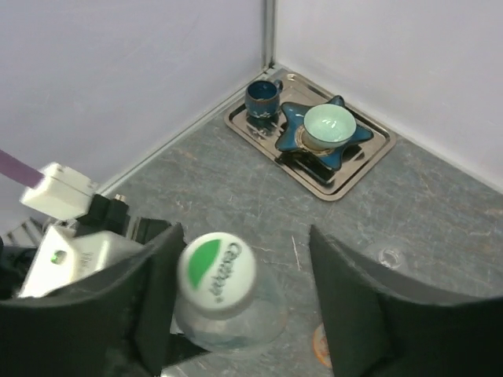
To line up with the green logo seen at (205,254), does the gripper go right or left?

Left.

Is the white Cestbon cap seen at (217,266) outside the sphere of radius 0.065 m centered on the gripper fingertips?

No.

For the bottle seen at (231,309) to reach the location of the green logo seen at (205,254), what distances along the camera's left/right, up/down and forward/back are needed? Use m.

0.01 m left, 0.02 m up, 0.01 m forward.

